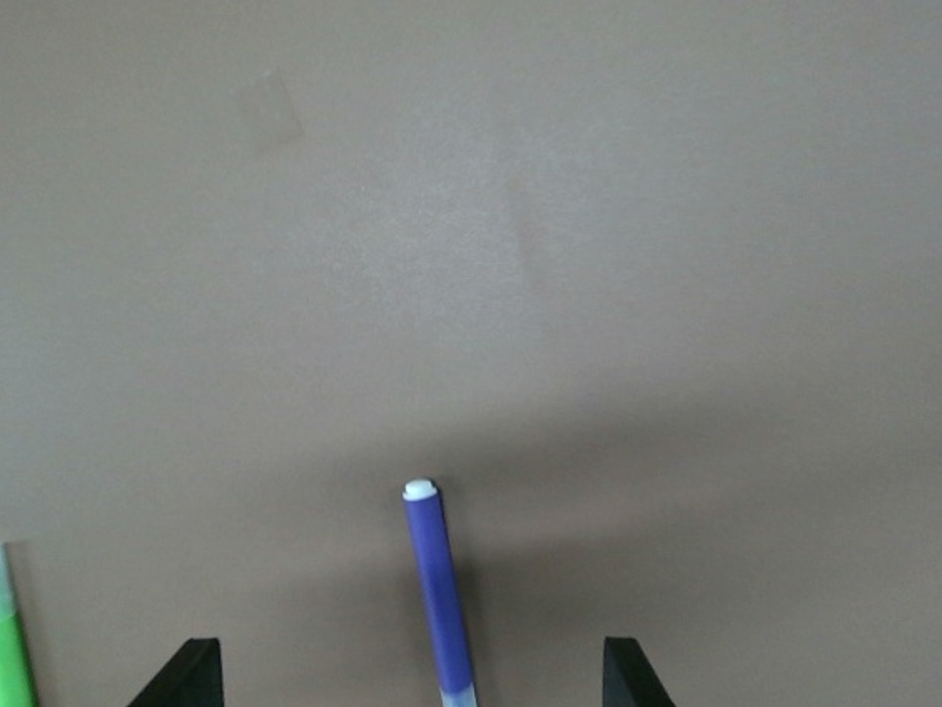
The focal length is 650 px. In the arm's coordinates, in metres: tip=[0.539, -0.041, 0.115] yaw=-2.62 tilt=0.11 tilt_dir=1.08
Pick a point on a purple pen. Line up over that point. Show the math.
Purple pen: at (443, 620)
Where the gripper would land: (457, 506)
Error right in the image: about -0.006 m
Error up in the image: about -0.050 m
Image right, in the arm's axes = (cos(yaw), sin(yaw)) = (cos(-2.62), sin(-2.62)) = (-0.867, -0.498)
Image up, in the arm's axes = (-sin(yaw), cos(yaw)) = (0.498, -0.867)
Move = error right * image right + error up * image up = -0.006 * (-0.867, -0.498) + (-0.050) * (0.498, -0.867) = (-0.020, 0.046) m
New position = tip + move = (0.539, -0.041) + (-0.020, 0.046) = (0.519, 0.005) m
Length of the move = sqrt((-0.020)^2 + 0.046^2) = 0.050 m
Lined up before moving (within 0.02 m)? 0.050 >= 0.02, so no
